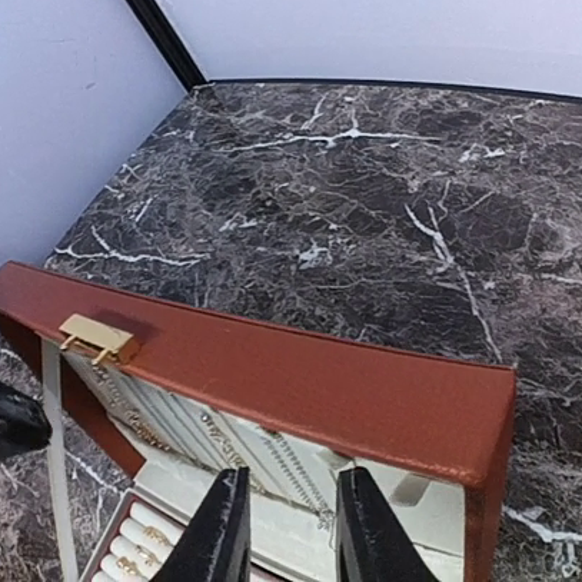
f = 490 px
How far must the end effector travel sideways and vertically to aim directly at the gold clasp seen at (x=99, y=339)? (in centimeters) Left 5.8 centimeters and up 0.1 centimeters.
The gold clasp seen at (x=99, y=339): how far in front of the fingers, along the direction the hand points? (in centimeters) About 4.9 centimeters.
